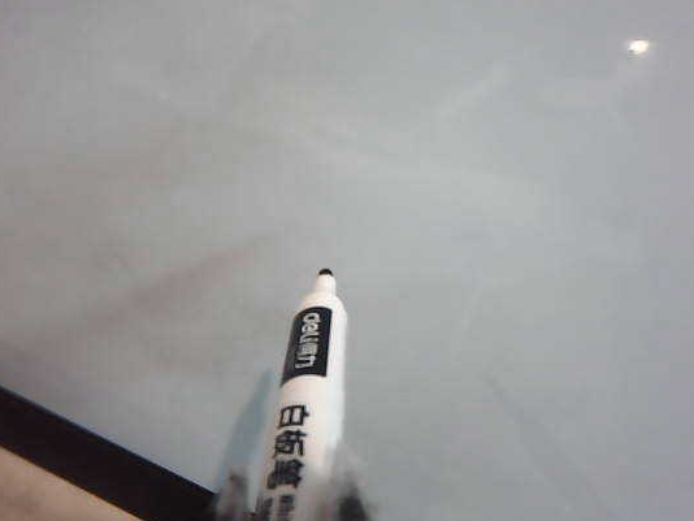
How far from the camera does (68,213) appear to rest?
1.081ft

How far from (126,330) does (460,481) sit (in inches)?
8.28

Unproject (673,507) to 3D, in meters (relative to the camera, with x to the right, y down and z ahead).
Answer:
(0.151, 0.114, 0.275)

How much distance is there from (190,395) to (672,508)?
10.42 inches

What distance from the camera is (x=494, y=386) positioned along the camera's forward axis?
27.9cm

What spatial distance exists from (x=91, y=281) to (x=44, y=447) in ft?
0.511

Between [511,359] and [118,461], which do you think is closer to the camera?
[511,359]

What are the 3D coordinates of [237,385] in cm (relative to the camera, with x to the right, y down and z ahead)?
(-6.4, 7.3, 34.6)

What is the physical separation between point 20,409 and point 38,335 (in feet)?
0.273

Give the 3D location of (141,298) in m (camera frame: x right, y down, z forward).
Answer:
(-0.117, 0.021, 0.337)

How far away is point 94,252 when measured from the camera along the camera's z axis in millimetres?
334

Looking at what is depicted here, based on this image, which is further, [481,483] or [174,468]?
[174,468]

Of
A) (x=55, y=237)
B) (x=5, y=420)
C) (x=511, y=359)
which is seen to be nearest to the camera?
(x=511, y=359)

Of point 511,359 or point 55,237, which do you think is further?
point 55,237

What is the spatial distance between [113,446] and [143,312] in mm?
142

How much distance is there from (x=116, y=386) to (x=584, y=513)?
0.944ft

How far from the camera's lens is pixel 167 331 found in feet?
1.127

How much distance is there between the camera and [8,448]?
0.417 m

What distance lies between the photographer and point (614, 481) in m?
0.281

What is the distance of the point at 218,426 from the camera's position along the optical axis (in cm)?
37.1

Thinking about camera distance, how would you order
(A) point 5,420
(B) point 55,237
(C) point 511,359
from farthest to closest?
(A) point 5,420
(B) point 55,237
(C) point 511,359

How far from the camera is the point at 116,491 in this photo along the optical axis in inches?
16.04

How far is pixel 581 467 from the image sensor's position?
283mm
